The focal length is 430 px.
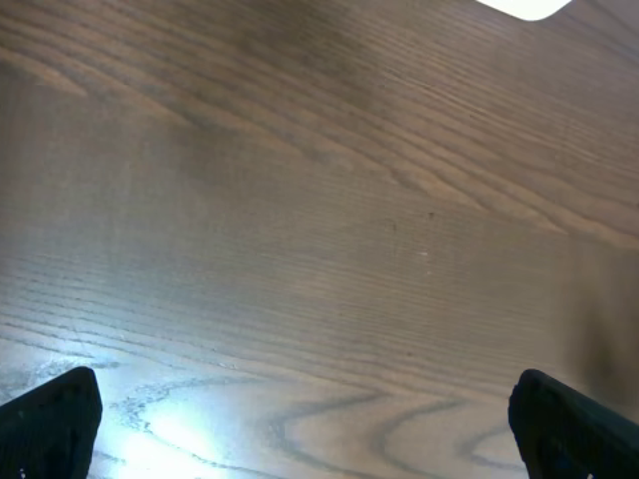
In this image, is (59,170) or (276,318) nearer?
(59,170)

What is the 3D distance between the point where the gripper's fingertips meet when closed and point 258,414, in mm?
276

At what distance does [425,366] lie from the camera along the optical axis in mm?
397

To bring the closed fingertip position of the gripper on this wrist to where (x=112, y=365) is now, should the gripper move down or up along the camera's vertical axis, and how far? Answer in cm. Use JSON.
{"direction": "down", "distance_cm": 5.7}

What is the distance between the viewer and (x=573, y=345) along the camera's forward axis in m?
0.458

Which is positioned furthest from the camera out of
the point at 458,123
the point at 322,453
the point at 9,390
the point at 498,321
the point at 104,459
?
the point at 498,321

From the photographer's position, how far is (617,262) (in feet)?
1.556

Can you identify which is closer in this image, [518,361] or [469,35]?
[469,35]

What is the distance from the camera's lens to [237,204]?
332 mm

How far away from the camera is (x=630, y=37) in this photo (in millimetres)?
467

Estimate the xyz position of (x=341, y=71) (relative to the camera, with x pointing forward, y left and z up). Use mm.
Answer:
(357, -18, 139)

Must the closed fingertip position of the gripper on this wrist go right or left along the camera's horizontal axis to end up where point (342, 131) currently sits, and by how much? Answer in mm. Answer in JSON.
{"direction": "right", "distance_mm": 23}

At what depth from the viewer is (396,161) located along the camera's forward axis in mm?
378

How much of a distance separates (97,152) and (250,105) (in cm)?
11.7

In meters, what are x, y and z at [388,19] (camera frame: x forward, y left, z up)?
(0.370, -0.058, 0.188)

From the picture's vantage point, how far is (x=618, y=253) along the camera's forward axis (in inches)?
18.68

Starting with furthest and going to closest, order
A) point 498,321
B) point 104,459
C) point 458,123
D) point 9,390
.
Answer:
point 498,321 > point 458,123 > point 104,459 > point 9,390

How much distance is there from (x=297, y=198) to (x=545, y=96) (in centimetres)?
27.6

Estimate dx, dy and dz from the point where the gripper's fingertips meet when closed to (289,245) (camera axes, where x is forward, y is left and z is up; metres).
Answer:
(0.253, 0.020, 0.029)

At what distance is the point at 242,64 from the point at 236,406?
267 mm

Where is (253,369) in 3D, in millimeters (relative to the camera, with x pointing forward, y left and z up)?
(342, 53, -103)

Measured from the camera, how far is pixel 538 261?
1.434 feet

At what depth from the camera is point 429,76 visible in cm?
38.5

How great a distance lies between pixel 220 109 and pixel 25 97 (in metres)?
0.130

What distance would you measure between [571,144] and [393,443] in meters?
0.343

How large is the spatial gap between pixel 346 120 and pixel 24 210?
248 mm
